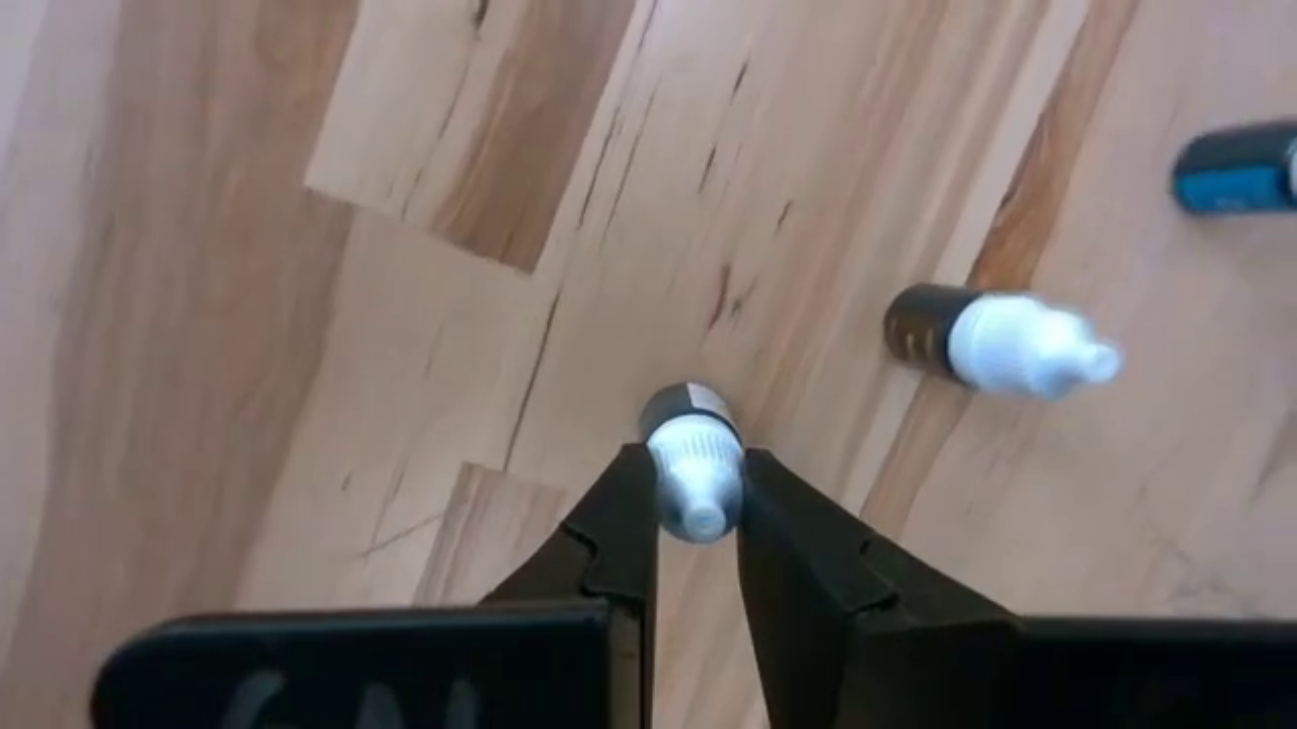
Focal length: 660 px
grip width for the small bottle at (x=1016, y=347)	17 millimetres
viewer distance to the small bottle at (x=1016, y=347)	108 millimetres
